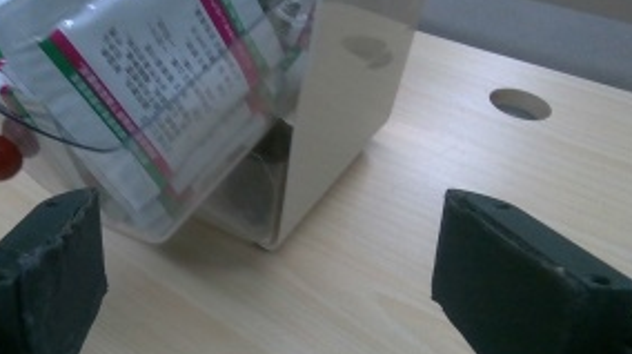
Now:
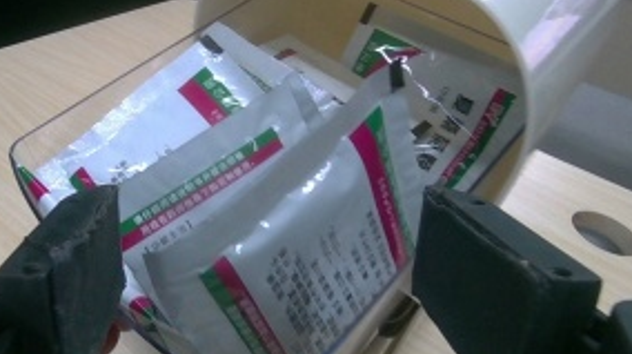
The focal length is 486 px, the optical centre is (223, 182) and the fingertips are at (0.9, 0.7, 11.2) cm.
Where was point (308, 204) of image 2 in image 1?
out of view
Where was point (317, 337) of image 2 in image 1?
[165, 114]
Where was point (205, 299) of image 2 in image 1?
[49, 67]
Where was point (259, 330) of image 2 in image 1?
[105, 99]
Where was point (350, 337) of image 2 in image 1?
[202, 122]
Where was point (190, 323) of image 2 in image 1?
[43, 91]
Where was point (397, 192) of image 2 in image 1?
out of view
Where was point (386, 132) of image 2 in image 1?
out of view
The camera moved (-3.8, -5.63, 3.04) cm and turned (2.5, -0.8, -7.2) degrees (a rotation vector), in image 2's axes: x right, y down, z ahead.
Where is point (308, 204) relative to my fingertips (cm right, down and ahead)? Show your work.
Match in image 1: out of view, so can't triangulate
Depth ≈ 11.2 cm
Right of the camera = (x - centre x) × depth / focal length = (308 - 223) × 11.2 / 486 = 2.0 cm
Down from the camera = (y - centre y) × depth / focal length = (204 - 182) × 11.2 / 486 = 0.5 cm
From the fingertips = (right, down, depth) - fingertips = (2.0, 0.5, 11.2) - (0.9, 0.7, 11.2) = (1.1, -0.2, 0.0) cm
Between the fingers? yes
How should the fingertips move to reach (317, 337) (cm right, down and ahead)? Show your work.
Match in image 1: (165, 114)
Lens distortion: small
Corrected for the turn = (165, 114) rotated by (-2.5, 0.8, 7.2) degrees = (180, 129)
Parallax in y = 129 - 337 = -208 px
Pixels from centre = 129 - 182 = -53 px
Depth = (focal length × move down - pixels from centre × move ahead) / parallax = (486 × (-5.63) - (-53) × 3.04) / (-208) = (-2736.18 - (-161.12)) / (-208) = -2575.06 / (-208) = 12.4 cm
Right of the camera = (x - centre x) × depth / focal length = (317 - 223) × 12.4 / 486 = 2.4 cm
Down from the camera = (y - centre y) × depth / focal length = (337 - 182) × 12.4 / 486 = 4.0 cm
From the fingertips = (right, down, depth) - fingertips = (2.4, 4.0, 12.4) - (0.9, 0.7, 11.2) = (1.5, 3.3, 1.2) cm
Between the fingers? no
